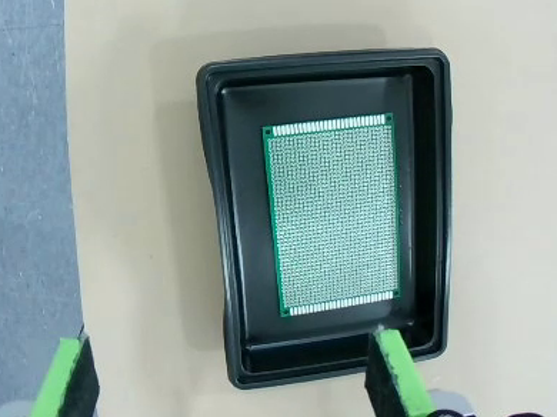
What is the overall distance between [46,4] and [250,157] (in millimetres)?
976

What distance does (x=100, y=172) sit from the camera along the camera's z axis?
0.928 ft

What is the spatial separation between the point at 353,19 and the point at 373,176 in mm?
95

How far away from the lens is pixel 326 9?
28.3 centimetres

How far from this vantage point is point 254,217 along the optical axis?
30.2 centimetres

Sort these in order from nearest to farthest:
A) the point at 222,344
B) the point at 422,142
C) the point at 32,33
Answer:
the point at 422,142 < the point at 222,344 < the point at 32,33

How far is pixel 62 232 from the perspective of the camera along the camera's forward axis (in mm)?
1142

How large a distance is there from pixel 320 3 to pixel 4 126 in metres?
1.020

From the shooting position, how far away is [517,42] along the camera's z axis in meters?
0.309

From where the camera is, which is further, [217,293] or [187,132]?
[217,293]

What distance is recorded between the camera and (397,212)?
0.316m

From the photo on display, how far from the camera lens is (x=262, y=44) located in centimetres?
28.2

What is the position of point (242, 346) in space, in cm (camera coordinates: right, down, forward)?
(-2.1, 8.3, 30.0)

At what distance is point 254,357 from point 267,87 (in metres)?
0.163

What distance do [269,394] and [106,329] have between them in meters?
0.118

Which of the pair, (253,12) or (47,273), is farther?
(47,273)

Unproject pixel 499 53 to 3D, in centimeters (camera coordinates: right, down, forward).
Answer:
(14.7, -10.0, 30.8)

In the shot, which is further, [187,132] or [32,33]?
[32,33]

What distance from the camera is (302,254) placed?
1.025 ft

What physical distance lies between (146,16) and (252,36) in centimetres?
6.1

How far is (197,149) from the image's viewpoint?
290 mm

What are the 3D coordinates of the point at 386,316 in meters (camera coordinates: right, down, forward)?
(0.072, 0.072, 0.332)

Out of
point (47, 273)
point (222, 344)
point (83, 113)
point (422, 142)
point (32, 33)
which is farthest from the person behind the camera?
point (47, 273)
